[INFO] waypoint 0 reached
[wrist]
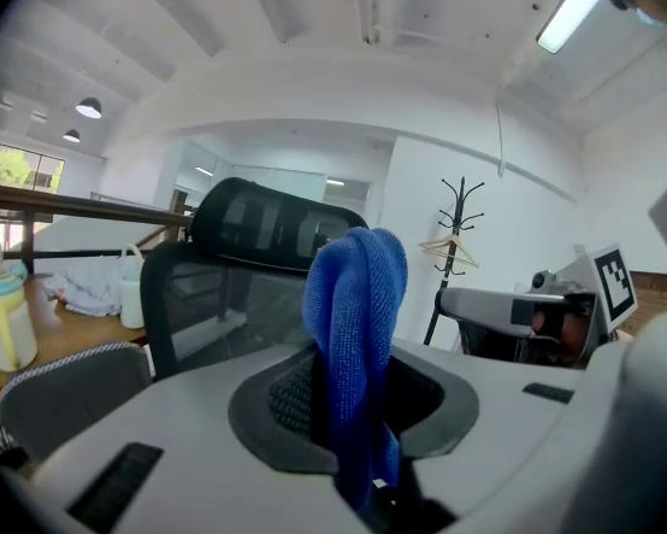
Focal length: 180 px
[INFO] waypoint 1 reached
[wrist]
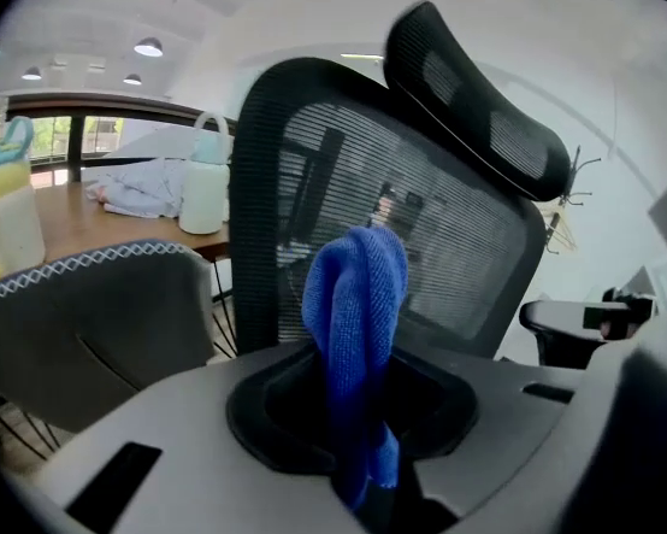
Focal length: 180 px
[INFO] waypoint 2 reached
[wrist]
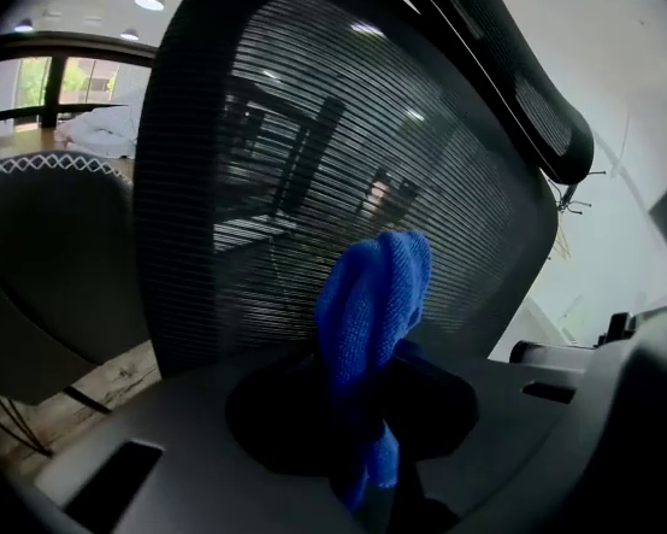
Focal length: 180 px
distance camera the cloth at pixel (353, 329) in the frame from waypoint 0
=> 8 cm
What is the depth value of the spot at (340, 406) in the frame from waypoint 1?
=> 8 cm
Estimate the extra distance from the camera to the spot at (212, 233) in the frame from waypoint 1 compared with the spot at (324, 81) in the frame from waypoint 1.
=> 21 cm
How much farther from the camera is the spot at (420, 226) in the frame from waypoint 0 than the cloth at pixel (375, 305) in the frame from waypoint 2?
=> 130 cm
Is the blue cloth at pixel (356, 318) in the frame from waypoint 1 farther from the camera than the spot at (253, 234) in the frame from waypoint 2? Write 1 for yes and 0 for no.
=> 0
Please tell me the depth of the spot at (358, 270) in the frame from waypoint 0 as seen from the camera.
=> 8 cm
